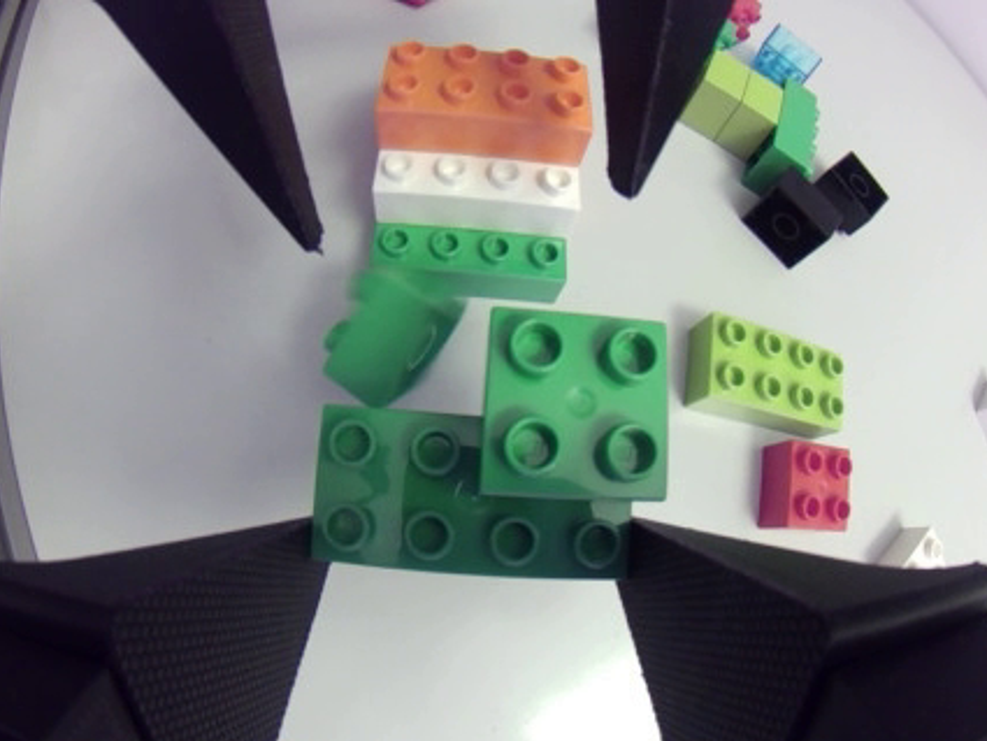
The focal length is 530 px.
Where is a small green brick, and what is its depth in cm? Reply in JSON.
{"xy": [384, 337], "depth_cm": 12.8}
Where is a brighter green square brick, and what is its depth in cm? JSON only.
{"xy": [574, 407], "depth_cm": 9.4}
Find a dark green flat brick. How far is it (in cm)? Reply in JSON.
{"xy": [430, 512], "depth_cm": 10.6}
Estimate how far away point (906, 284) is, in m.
0.210
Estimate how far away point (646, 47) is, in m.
0.081
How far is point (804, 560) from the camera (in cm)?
6.5
